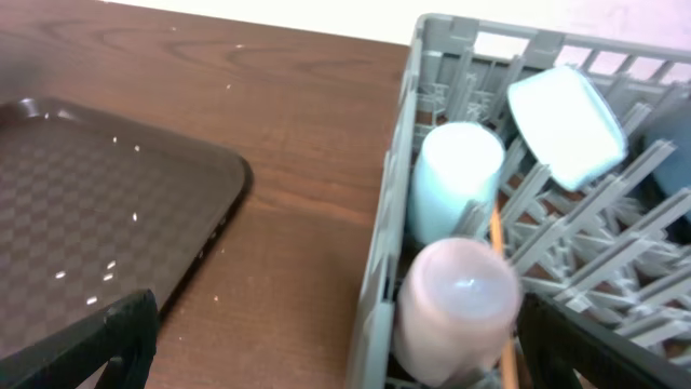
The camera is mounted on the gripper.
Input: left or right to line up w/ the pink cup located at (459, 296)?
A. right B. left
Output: A. right
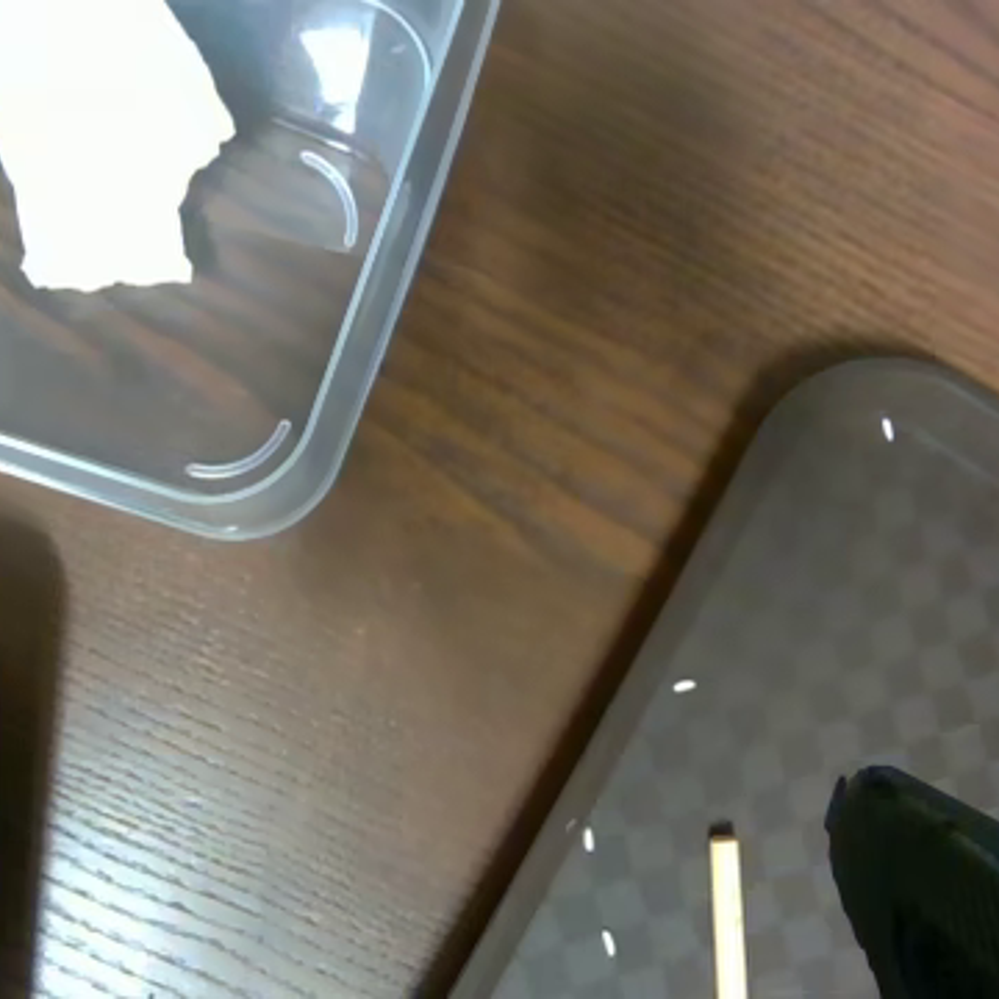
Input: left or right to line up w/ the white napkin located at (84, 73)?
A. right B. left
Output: B. left
